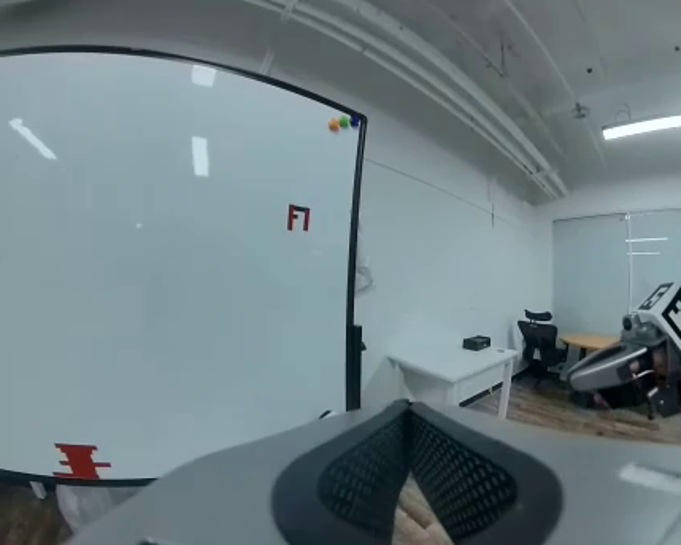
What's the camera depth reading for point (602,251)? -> 6.5 ft
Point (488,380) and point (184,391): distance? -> 9.7 ft
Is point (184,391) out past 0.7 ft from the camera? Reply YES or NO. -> YES
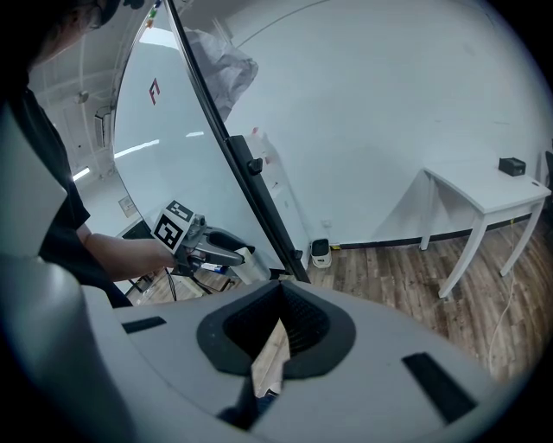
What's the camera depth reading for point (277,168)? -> 3.4 ft
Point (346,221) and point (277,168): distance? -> 2.5 ft
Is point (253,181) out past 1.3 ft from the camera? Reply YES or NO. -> NO
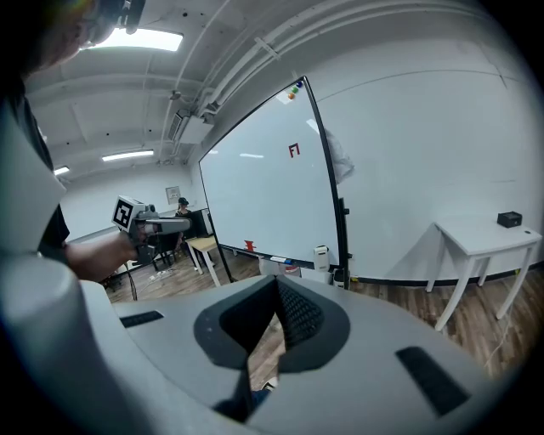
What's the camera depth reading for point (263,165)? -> 2.2 ft
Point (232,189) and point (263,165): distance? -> 1.1 ft
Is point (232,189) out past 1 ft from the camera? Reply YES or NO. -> YES
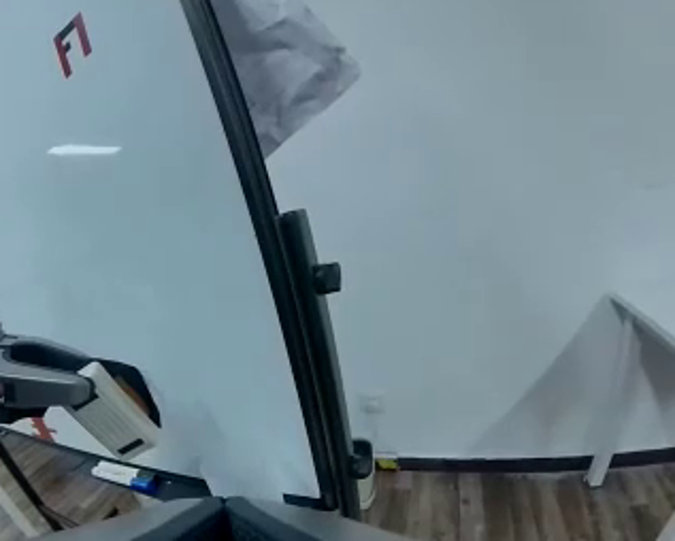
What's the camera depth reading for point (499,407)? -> 3.8 ft
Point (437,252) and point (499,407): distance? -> 2.1 ft
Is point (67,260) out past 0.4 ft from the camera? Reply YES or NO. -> YES
